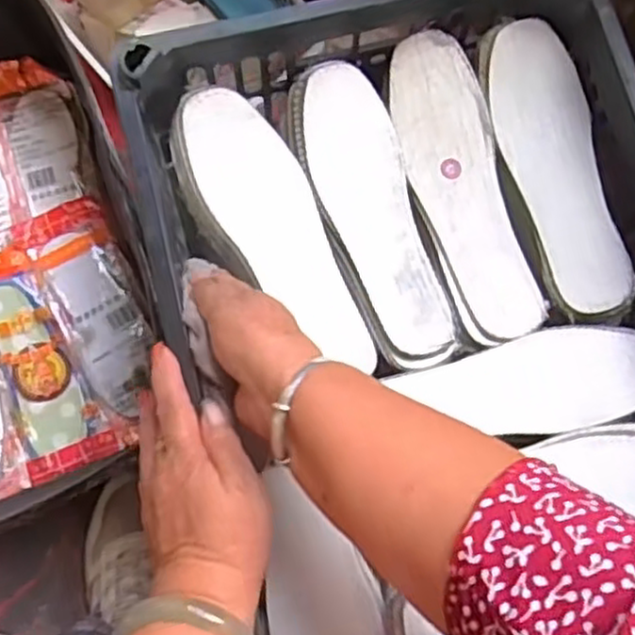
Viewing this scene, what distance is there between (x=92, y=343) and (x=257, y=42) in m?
0.30

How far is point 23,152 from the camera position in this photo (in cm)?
70.9

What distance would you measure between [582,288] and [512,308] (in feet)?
0.17

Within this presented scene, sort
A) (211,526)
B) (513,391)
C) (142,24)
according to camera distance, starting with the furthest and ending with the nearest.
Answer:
(142,24) → (513,391) → (211,526)

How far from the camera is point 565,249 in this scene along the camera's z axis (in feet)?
1.70

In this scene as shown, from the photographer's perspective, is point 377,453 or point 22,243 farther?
point 22,243

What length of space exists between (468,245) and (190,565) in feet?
0.96

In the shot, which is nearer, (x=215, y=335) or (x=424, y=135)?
(x=215, y=335)

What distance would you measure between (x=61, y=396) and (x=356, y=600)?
325mm

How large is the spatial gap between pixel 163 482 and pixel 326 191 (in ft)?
0.78

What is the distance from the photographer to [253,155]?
20.63 inches

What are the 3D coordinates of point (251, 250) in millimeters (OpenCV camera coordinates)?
(-48, -49, 520)

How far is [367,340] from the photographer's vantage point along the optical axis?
0.51 m

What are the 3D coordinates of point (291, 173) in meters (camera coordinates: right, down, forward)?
(-0.019, -0.105, 0.526)

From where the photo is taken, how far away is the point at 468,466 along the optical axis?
0.32 meters

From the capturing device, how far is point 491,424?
0.50 metres

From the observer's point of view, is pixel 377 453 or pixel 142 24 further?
pixel 142 24

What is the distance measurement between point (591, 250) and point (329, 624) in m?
0.31

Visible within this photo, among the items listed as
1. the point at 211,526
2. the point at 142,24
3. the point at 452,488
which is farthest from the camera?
the point at 142,24

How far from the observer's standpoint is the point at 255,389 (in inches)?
15.71

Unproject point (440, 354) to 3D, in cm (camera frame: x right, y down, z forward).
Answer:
(8.7, 2.6, 50.9)

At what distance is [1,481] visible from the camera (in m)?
0.64

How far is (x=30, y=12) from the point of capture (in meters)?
0.62
